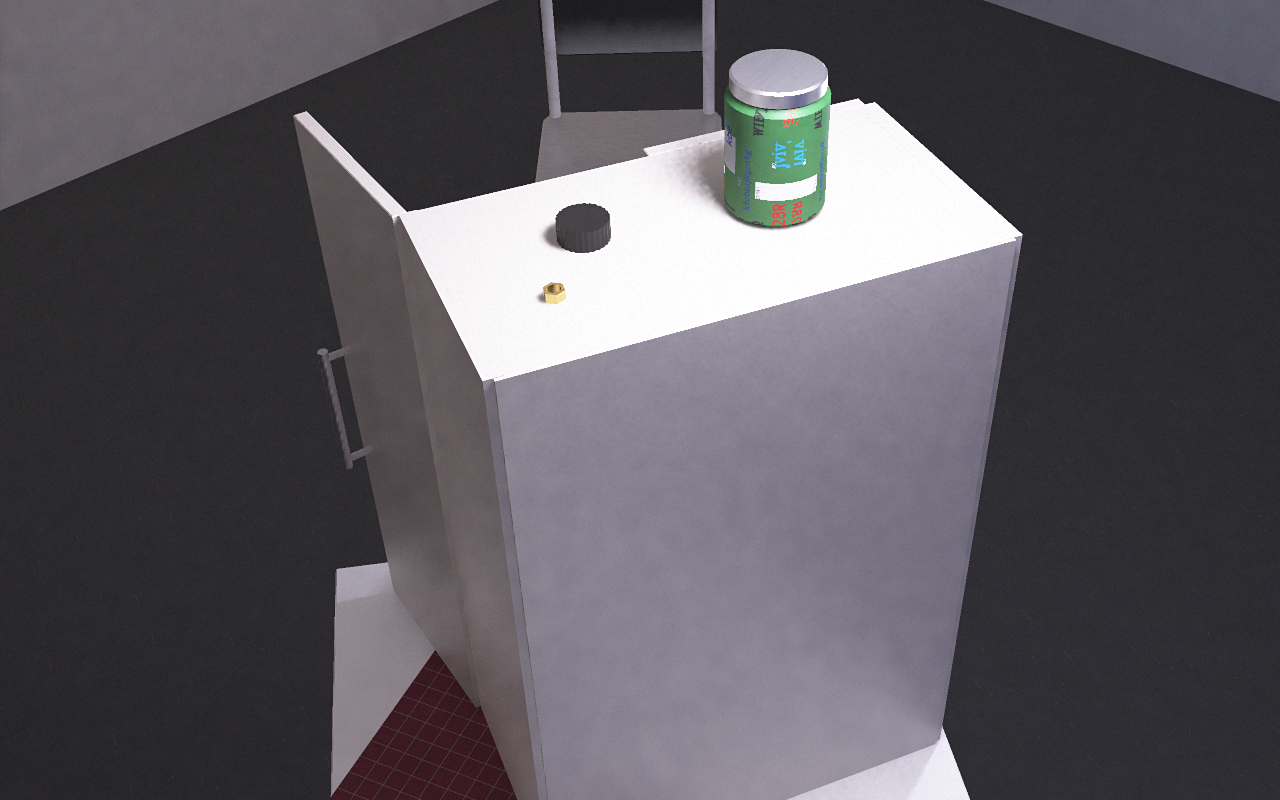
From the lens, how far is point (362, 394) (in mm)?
1529

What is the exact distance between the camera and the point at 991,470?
3195 mm

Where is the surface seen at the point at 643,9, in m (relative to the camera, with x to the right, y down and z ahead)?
(0.008, -0.918, 3.374)

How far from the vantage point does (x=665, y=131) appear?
3.479 meters

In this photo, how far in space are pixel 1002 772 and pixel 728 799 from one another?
126.6 centimetres

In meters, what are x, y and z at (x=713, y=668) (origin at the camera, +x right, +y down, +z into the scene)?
(0.069, 0.251, 1.339)

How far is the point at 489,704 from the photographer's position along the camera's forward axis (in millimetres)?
1547

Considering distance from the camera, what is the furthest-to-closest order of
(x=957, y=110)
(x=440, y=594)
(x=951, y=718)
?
(x=957, y=110) → (x=951, y=718) → (x=440, y=594)

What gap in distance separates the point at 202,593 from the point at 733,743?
73.25 inches

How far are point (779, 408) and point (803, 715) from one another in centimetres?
42.1

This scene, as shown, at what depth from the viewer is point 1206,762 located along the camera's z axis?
2.590m

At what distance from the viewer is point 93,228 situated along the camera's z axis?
13.407 ft

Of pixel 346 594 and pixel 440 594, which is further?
pixel 346 594

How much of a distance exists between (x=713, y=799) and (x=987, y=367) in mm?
548

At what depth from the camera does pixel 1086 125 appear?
4.340 metres

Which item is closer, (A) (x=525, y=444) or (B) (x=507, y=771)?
(A) (x=525, y=444)

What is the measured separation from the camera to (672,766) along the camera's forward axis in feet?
4.626
